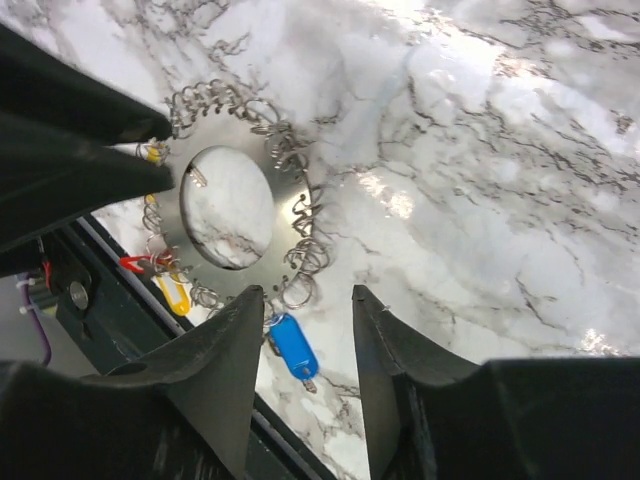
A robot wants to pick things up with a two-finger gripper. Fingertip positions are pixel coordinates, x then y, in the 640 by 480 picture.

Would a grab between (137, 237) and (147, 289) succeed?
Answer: Yes

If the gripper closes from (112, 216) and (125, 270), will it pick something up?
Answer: No

